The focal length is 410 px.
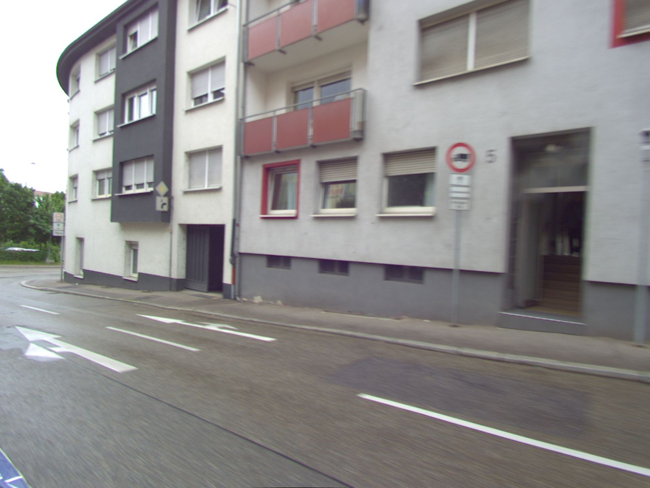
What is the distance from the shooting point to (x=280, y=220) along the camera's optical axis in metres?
11.2

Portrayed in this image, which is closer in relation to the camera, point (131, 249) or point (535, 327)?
point (535, 327)

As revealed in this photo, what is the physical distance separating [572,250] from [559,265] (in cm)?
62

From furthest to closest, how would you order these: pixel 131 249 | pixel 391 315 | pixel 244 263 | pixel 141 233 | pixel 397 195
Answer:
pixel 131 249 → pixel 141 233 → pixel 244 263 → pixel 397 195 → pixel 391 315

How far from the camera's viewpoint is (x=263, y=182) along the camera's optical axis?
11819 mm

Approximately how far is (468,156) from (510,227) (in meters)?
1.52

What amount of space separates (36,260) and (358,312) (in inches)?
2112

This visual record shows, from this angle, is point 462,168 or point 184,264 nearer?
point 462,168

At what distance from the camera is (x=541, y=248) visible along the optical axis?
359 inches

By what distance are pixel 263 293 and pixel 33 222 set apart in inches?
1959

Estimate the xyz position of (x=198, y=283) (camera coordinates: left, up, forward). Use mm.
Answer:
(4539, -1376, 14218)

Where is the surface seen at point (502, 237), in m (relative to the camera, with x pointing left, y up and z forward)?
(-3.28, 0.12, 7.73)

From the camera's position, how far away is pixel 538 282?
29.9ft

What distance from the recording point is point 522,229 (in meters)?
8.28

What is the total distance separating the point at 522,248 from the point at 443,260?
154 cm

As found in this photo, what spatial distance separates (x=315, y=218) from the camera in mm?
10646

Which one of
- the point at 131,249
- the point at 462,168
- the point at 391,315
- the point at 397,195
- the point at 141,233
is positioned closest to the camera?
the point at 462,168

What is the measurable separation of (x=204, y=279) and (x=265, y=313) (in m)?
3.90

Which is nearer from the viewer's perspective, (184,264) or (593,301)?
(593,301)

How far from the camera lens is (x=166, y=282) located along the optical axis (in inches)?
583

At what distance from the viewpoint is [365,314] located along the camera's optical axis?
377 inches

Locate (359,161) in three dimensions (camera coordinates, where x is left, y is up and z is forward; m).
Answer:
(-0.82, 1.94, 9.87)

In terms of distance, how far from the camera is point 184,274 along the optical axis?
48.4 feet
